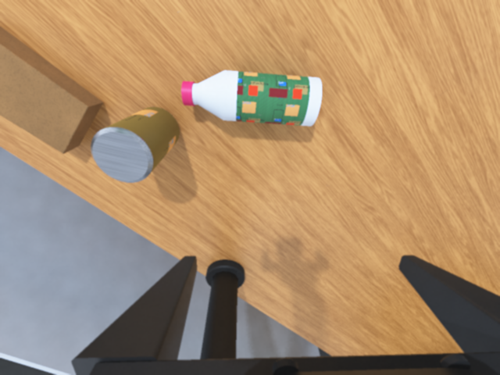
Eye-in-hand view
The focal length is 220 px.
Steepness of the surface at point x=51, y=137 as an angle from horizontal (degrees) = 0
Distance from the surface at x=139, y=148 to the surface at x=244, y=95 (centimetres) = 14
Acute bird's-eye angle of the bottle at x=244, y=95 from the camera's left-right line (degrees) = 4
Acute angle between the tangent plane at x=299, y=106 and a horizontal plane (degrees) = 3
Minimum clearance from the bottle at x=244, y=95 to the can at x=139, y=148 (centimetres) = 3
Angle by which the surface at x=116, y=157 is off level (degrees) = 0
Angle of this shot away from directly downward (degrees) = 30
